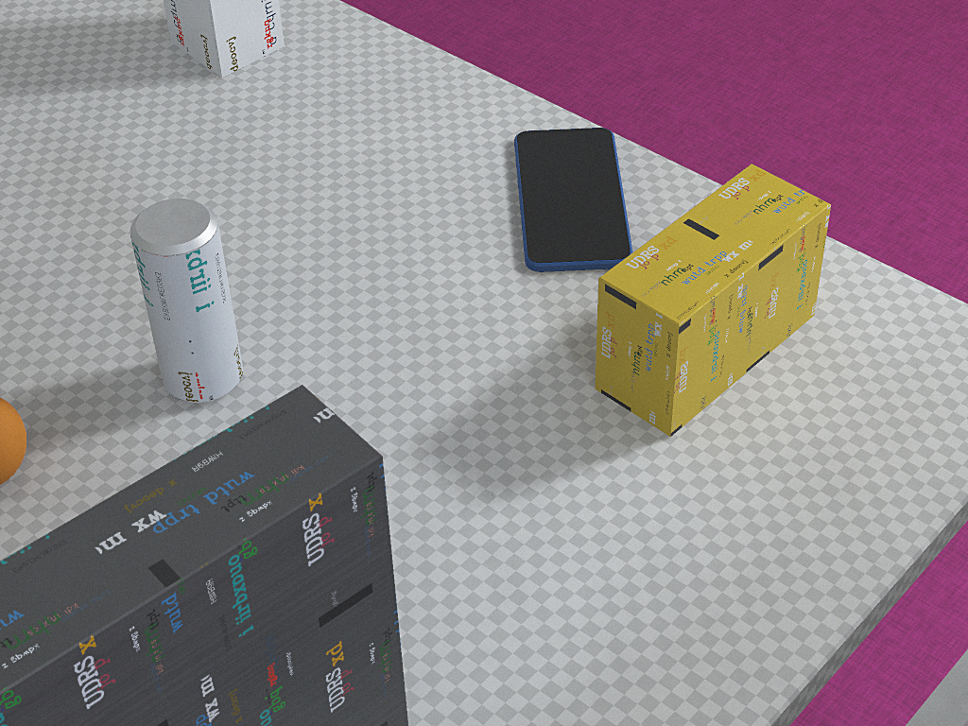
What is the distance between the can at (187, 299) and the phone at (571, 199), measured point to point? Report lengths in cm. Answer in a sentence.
The phone at (571, 199) lies at a distance from the can at (187, 299) of about 32.3 centimeters.
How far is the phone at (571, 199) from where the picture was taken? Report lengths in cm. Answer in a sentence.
The phone at (571, 199) has a depth from the camera of 123.7 centimeters.
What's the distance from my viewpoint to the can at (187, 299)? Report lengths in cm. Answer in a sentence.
From the lens, the can at (187, 299) is about 104.1 centimeters away.
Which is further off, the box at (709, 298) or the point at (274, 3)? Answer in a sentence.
Of the two, the box at (709, 298) and the point at (274, 3), the farther is the point at (274, 3).
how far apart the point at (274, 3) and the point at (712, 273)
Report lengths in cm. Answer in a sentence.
Going straight from the point at (274, 3) to the point at (712, 273) covers 50.7 centimeters.
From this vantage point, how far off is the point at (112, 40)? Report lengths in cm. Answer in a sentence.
Looking through the camera, the point at (112, 40) is about 141.5 centimeters away.
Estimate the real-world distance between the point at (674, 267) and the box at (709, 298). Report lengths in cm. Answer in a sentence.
The segment joining the point at (674, 267) and the box at (709, 298) has a length of 3.5 centimeters.
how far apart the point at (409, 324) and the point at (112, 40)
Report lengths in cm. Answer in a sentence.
The distance of the point at (409, 324) from the point at (112, 40) is about 43.7 centimeters.
